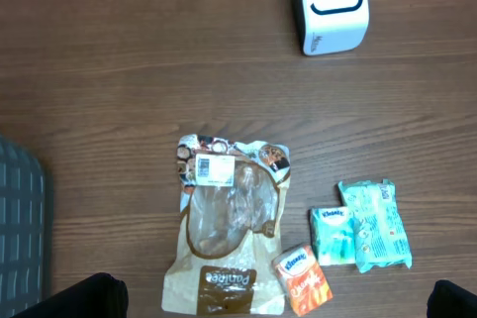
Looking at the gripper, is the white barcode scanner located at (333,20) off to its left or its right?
right

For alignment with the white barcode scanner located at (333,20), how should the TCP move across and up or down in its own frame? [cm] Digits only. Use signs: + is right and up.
[7.3, 7.5]

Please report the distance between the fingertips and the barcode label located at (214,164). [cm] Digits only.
32.9

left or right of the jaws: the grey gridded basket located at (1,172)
left

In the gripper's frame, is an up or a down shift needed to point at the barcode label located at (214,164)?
down

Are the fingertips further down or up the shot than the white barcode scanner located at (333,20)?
down

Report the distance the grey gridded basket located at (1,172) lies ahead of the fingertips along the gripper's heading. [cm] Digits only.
20.9

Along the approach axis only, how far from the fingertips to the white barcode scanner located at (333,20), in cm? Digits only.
39.8

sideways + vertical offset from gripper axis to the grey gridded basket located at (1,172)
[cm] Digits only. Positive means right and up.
[-26.7, -5.8]

